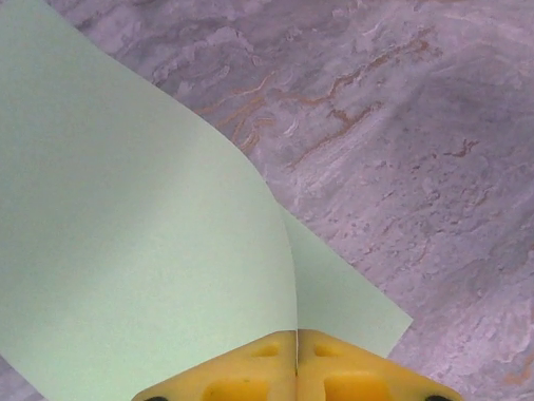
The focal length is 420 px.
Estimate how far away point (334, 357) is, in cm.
7.6
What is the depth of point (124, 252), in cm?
14.5
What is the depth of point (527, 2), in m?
0.191
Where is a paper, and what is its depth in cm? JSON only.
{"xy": [119, 253], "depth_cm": 14.4}
